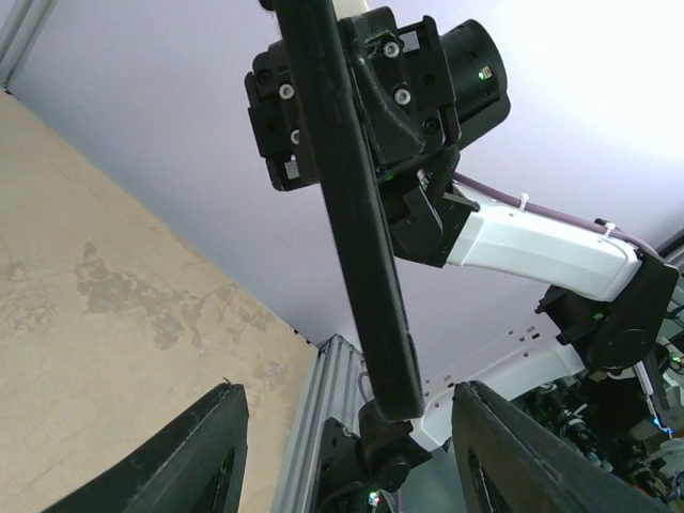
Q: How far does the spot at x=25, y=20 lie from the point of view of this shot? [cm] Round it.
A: The camera is 64 cm from the spot at x=25, y=20.
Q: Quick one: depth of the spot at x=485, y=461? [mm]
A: 80 mm from the camera.
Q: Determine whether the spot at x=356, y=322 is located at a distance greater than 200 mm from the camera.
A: No
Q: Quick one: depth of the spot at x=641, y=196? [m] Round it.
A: 0.68 m.
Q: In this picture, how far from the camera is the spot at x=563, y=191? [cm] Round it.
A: About 69 cm from the camera.
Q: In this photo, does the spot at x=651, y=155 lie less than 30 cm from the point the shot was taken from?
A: No
